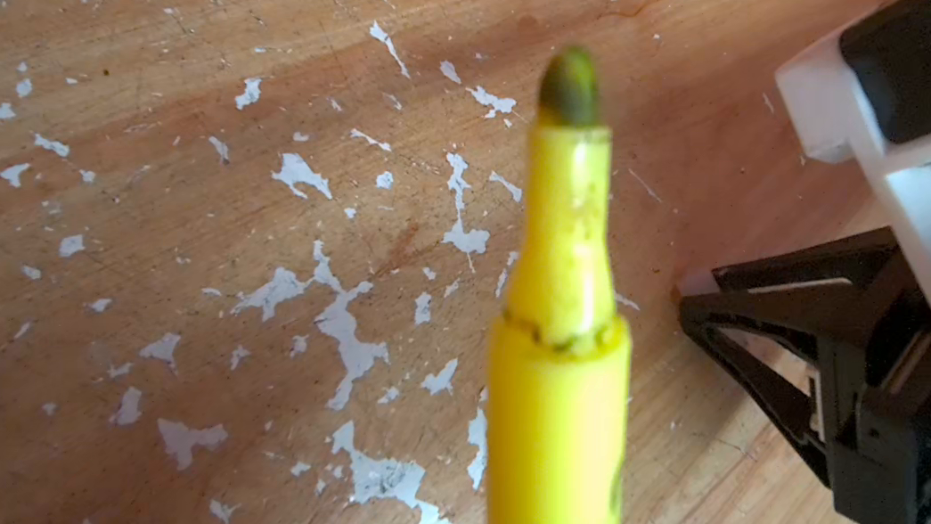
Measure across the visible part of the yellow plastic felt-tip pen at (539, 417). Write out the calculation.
True span: about 1.5 cm
Edges: (488, 416), (624, 421)
Apparent span = sqrt((624 - 488)^2 + (421 - 416)^2) = 136 px
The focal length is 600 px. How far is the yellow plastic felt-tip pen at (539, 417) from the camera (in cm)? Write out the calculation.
Depth = focal length * true span / apparent span = 600 * 1.5 / 136 = 6.6 cm
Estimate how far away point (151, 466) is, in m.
0.159
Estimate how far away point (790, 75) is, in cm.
15.7
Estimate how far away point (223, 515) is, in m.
0.164
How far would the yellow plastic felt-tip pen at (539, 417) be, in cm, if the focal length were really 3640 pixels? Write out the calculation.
Depth = focal length * true span / apparent span = 3640 * 1.5 / 136 = 40.1 cm
